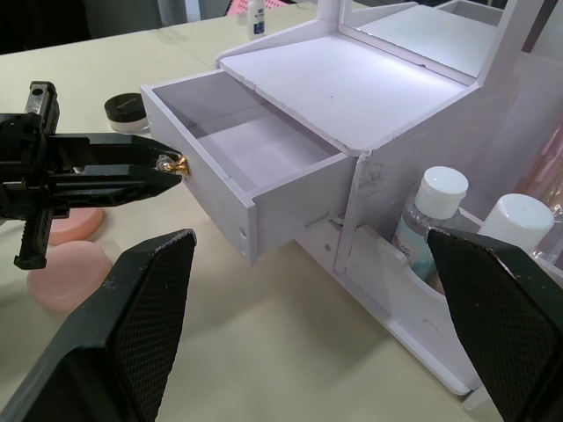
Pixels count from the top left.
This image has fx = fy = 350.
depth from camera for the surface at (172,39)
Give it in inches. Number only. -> 25.5
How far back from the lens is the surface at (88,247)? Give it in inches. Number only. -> 11.1
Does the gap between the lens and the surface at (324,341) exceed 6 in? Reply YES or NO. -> YES
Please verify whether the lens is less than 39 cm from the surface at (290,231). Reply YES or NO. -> YES
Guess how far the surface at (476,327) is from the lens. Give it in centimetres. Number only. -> 7.8
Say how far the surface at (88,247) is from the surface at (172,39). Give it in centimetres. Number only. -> 50.6
